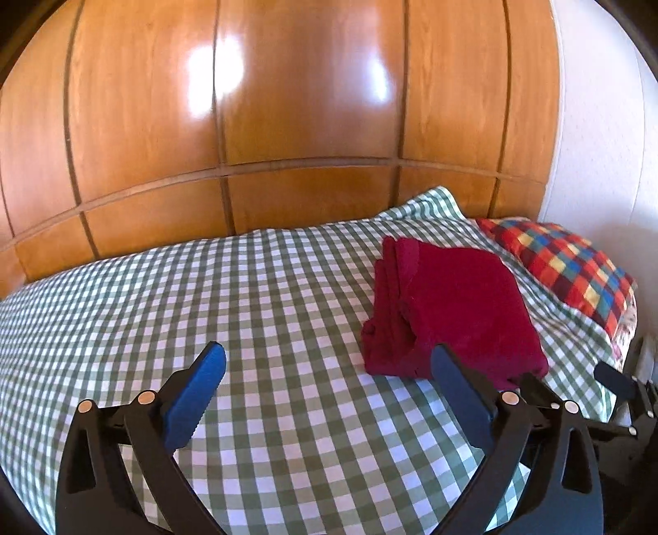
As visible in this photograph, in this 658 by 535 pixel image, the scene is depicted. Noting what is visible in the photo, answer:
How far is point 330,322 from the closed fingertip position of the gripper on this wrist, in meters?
0.181

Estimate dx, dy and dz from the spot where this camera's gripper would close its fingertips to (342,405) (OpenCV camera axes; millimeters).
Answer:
(12, 90, 86)

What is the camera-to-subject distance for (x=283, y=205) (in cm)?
54.1

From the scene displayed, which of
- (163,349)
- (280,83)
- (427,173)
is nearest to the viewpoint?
(163,349)

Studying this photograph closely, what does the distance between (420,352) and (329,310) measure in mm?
150

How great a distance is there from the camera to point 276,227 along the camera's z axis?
562 millimetres

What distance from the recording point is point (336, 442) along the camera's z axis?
185 mm

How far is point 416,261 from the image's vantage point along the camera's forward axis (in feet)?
1.018

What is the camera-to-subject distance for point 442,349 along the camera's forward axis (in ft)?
0.309

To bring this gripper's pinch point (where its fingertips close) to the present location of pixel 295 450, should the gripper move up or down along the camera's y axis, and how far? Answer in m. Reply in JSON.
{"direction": "down", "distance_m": 0.117}

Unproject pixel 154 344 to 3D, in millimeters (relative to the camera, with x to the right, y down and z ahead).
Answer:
(-229, 92, 261)

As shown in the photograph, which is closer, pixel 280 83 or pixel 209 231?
pixel 280 83

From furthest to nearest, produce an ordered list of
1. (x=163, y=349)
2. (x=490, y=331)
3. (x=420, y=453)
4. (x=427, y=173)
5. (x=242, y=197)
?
1. (x=427, y=173)
2. (x=242, y=197)
3. (x=163, y=349)
4. (x=490, y=331)
5. (x=420, y=453)

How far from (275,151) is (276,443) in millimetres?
501

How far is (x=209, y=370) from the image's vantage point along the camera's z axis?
0.087 metres

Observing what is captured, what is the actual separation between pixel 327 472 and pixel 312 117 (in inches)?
22.43

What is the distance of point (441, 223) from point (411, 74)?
1.254ft

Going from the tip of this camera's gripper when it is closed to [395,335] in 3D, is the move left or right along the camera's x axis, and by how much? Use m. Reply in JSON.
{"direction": "right", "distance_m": 0.065}

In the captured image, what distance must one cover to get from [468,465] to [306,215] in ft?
1.796

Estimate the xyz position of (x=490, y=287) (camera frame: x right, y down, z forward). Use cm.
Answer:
(20.3, 1.7, 27.6)

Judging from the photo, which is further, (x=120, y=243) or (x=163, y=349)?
(x=120, y=243)

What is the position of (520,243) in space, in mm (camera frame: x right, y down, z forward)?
(422, -67, 442)

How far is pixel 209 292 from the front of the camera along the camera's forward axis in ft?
1.139

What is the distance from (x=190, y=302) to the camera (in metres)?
0.327

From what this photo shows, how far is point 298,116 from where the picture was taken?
444mm

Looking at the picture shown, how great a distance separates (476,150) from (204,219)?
0.752m
